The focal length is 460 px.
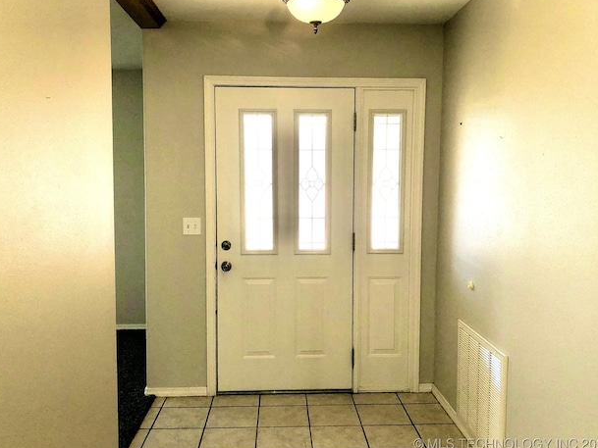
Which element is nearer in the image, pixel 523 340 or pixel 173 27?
pixel 523 340

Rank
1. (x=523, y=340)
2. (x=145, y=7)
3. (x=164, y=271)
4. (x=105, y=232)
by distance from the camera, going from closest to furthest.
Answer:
(x=105, y=232), (x=523, y=340), (x=145, y=7), (x=164, y=271)

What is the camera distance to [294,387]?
3.07m

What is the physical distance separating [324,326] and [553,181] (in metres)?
1.75

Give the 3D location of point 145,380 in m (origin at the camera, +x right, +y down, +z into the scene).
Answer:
(-1.09, 1.12, 3.27)

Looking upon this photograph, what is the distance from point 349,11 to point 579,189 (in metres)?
1.72

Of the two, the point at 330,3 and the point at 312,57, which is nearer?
the point at 330,3

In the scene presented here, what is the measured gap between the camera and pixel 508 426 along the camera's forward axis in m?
2.08

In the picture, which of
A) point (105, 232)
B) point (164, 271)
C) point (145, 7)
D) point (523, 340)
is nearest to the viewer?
point (105, 232)

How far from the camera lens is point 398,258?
9.95 ft

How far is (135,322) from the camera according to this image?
4.33m

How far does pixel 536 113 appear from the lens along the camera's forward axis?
1.85 meters

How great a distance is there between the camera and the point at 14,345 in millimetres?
1054

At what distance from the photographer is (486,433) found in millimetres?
2282

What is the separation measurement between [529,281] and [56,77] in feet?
6.06

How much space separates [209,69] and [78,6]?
1.57 meters

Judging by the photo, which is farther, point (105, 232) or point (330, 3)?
point (330, 3)

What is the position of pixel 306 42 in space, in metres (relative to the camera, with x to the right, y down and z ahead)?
(0.05, -1.15, 2.89)

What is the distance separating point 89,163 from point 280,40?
71.8 inches

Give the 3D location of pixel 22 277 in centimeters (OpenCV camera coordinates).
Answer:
(-65, 13, 108)

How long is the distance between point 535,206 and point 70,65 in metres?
1.74

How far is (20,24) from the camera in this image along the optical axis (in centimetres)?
107

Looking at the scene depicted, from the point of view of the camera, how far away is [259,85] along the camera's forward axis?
2.90 meters
